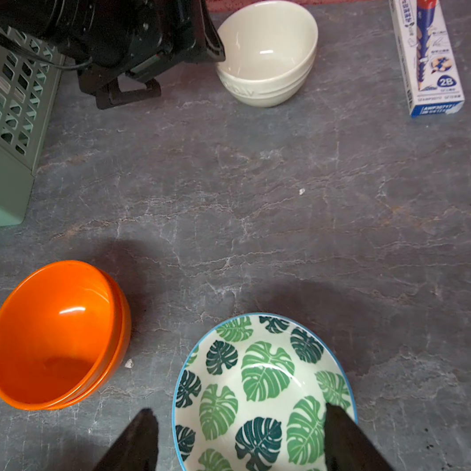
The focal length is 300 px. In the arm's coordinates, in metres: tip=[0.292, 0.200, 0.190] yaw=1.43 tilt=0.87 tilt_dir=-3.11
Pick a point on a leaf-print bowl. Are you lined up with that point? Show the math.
Leaf-print bowl: pixel (258, 409)
Going straight down, the gripper lands at: (274, 403)
Offset right in the picture ≈ -0.014 m
Offset up in the picture ≈ -0.004 m
Picture right, in the arm's axes = (cos(yaw), sin(yaw)) = (cos(1.43), sin(1.43)) = (0.140, 0.990)
Picture up, in the arm's axes = (-sin(yaw), cos(yaw)) = (-0.990, 0.140)
Move = offset right × picture right + offset up × picture up = -0.014 × (0.140, 0.990) + (-0.004) × (-0.990, 0.140) = (0.002, -0.014) m
Goal = tip + move = (0.292, 0.200) + (0.002, -0.014) = (0.294, 0.186) m
Length of the move = √(0.002² + (-0.014)²) = 0.014 m
Lined up (within 0.02 m)? 0.014 < 0.02, so yes
